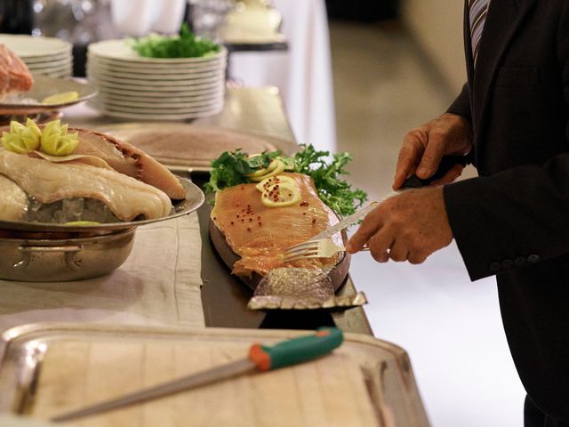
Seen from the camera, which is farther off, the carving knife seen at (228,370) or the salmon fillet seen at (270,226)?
the salmon fillet
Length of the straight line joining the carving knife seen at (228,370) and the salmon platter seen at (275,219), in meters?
around 0.48 meters
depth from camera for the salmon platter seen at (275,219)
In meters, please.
around 2.03 meters
